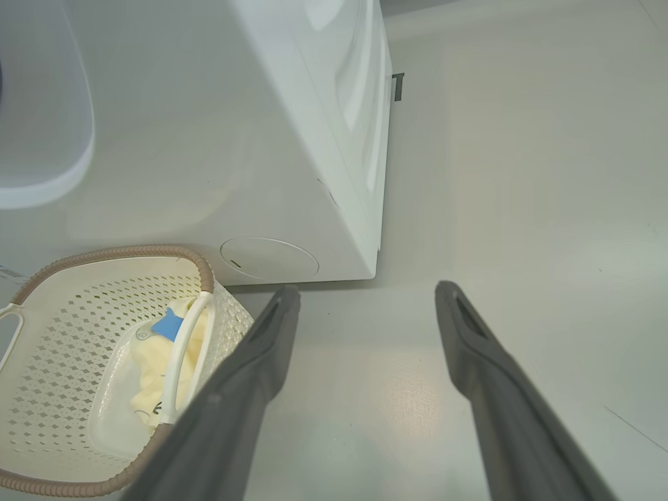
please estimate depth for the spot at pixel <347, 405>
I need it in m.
Somewhere near 0.361 meters.

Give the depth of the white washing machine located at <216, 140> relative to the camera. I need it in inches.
Somewhere near 9.1 inches.

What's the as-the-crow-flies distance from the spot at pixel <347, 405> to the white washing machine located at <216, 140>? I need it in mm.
Straight line: 286 millimeters.

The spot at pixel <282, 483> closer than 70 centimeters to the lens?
yes

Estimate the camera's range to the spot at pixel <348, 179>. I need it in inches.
Maybe 12.0 inches.

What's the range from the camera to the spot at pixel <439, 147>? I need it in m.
Its depth is about 0.493 meters.

